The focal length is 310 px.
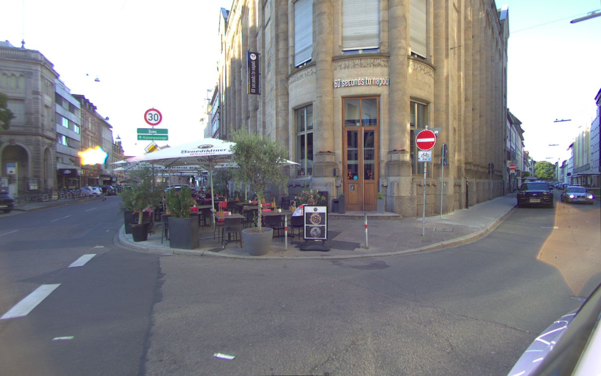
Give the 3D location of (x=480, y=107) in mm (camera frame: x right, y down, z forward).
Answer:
(14302, -5760, 24121)

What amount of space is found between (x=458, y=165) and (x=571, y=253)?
11647 mm

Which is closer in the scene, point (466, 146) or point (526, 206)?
point (466, 146)

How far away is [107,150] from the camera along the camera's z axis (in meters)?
76.5

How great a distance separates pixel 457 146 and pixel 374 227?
9.87m

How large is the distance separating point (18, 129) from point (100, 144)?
31.2 metres

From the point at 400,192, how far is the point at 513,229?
420cm

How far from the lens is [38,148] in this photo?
136ft

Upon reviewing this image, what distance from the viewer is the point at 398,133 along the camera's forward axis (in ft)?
44.7

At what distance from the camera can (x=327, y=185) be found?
1388 centimetres

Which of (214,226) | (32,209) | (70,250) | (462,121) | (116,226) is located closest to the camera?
(70,250)

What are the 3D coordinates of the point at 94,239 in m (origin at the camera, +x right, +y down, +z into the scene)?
(-6.72, 1.77, 10.31)

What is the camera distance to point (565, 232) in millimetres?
9680

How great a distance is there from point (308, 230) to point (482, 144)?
24.8m

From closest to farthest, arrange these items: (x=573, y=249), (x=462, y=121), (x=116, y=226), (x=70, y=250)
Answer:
(x=573, y=249) → (x=70, y=250) → (x=116, y=226) → (x=462, y=121)

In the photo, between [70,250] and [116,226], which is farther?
[116,226]

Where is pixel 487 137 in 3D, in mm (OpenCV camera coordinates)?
(18096, -4258, 29415)

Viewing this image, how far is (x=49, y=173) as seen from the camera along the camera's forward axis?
45.5 m

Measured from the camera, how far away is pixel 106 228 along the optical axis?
13020mm

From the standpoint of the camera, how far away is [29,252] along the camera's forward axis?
317 inches

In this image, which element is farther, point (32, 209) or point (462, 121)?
point (32, 209)

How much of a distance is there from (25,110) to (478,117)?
5290 centimetres

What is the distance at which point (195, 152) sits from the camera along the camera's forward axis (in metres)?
8.38
